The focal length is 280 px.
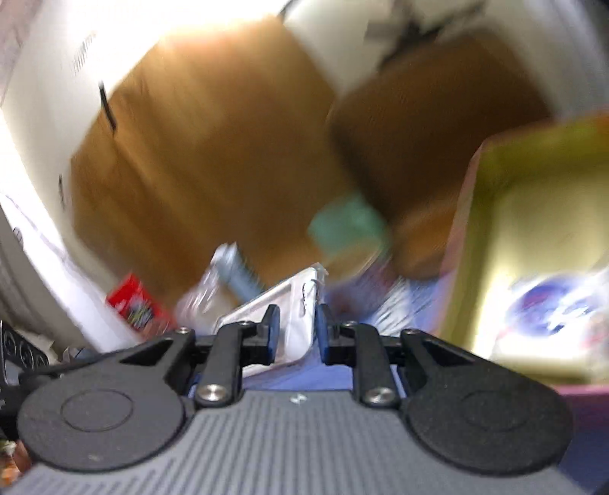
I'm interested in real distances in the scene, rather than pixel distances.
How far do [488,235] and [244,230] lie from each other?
40.0 centimetres

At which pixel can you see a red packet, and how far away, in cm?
(133, 301), 51.4 cm

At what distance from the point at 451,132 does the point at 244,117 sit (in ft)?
1.011

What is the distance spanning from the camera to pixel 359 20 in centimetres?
30.3

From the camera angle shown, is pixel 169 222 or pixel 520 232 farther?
pixel 169 222

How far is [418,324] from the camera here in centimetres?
21.4

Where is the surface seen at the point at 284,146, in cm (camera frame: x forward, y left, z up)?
(42.3, 1.9, 15.2)

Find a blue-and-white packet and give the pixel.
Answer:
(552, 308)

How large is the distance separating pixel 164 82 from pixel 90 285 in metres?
0.681

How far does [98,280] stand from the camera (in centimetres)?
71.1

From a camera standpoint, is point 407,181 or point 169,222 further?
point 169,222

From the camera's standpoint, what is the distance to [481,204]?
0.764 feet

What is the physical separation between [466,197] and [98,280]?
35.91 inches

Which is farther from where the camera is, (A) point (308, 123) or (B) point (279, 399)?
(A) point (308, 123)

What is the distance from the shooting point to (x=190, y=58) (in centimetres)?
36.7

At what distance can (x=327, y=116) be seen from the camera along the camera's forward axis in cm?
38.2

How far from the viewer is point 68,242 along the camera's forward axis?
65.2 cm

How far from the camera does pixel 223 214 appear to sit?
506 millimetres

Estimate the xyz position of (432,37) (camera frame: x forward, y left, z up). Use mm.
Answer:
(278, -186, 284)
